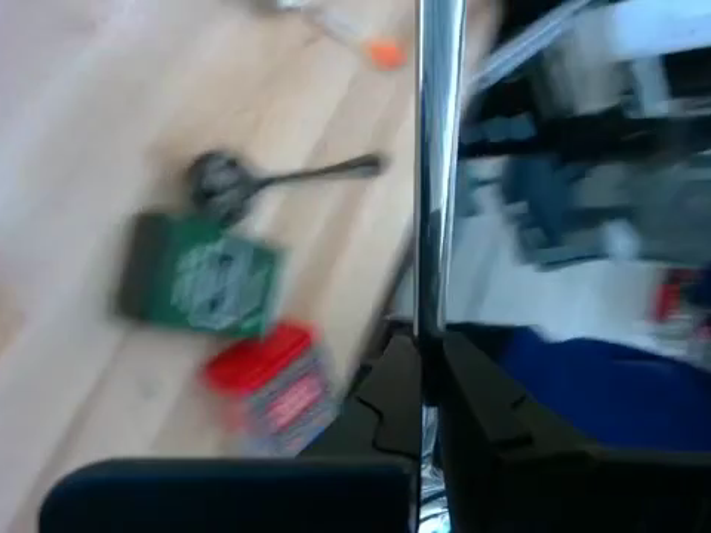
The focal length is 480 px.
(1) How far back is the surface at (351, 280) relative to the surface at (169, 385), as seen by the camera?
Solution: 11.5 cm
(2) How far is the surface at (298, 145) from where the picture was taken?
Solution: 33.9 cm
(3) What's the 3D distance the surface at (559, 77) to the surface at (33, 119)?
Solution: 65.1 cm
(4) Depth-wise, the surface at (686, 209) or the surface at (33, 119): which comes first?
Solution: The surface at (33, 119)
(5) Checking: how far is the surface at (643, 231) from my camera right now?
Solution: 157.2 cm
